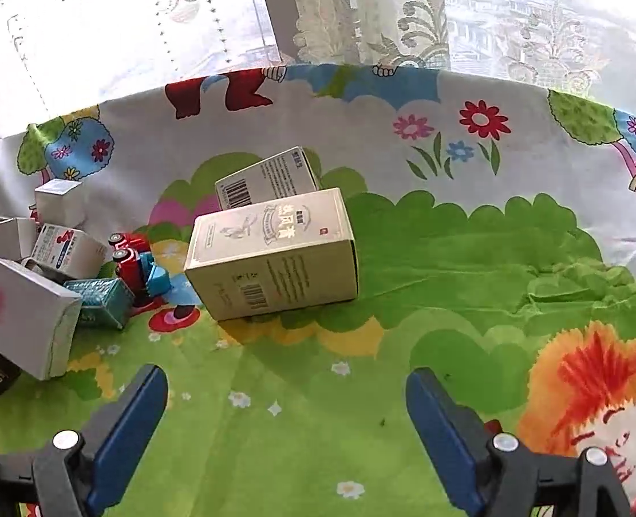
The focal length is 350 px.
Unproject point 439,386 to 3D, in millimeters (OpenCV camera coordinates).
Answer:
(36, 37, 95)

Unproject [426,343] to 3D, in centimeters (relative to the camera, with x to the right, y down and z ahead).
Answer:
(6.2, 4.7, 19.0)

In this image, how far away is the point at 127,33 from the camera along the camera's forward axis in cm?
28.0

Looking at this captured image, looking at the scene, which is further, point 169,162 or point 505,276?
point 169,162

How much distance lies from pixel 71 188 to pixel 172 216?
11.0 centimetres

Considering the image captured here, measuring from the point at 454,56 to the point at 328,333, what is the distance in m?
0.255

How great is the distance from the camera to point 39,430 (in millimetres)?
170

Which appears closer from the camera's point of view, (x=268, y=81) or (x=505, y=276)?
(x=505, y=276)

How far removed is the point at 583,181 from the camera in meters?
0.223

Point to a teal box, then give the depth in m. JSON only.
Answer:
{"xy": [99, 300], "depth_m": 0.217}

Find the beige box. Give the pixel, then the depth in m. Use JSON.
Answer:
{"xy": [277, 260], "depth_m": 0.192}

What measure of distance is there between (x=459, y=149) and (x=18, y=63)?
53.9 cm

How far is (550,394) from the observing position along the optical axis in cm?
15.1

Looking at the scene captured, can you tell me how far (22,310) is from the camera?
180 mm

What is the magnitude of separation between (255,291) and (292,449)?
0.094 metres

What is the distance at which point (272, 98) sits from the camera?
280mm

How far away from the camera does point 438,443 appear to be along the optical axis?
0.264ft

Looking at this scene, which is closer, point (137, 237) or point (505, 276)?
point (505, 276)

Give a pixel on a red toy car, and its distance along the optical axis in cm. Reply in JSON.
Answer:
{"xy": [131, 257], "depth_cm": 24.1}

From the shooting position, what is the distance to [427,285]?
0.713 ft
